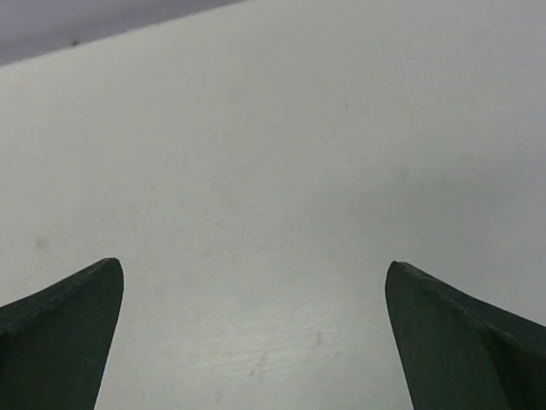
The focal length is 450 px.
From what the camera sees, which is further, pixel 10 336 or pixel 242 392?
pixel 242 392

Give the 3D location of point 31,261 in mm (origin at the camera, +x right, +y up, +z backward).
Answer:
(-259, -61, -468)

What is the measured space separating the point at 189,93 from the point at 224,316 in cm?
24.6

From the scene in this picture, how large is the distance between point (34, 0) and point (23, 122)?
14.1 centimetres

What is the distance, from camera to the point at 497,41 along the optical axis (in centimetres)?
42.9

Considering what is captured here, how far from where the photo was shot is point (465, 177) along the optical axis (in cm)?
39.2

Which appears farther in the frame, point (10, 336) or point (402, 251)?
point (402, 251)

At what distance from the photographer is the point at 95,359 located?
0.12 meters

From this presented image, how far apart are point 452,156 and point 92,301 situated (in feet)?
1.17

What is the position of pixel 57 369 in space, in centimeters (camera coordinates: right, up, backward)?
(-4.9, -3.7, -9.8)

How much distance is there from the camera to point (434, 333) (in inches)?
4.29

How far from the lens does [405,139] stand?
0.42m

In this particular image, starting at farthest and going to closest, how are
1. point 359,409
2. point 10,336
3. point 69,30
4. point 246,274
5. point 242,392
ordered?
1. point 69,30
2. point 246,274
3. point 242,392
4. point 359,409
5. point 10,336

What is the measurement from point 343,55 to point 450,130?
0.441 ft

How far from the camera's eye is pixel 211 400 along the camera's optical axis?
37.8cm

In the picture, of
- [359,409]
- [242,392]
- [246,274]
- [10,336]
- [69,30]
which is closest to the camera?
[10,336]

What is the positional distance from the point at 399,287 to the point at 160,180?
0.37 meters

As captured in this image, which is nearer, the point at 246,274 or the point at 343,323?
the point at 343,323

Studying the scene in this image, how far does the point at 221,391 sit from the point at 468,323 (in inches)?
12.94

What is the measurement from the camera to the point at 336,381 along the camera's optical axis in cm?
36.1

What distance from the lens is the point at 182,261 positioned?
1.404 feet

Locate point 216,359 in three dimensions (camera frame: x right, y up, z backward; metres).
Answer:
(-0.050, -0.136, -0.389)

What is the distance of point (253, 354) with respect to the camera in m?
0.38
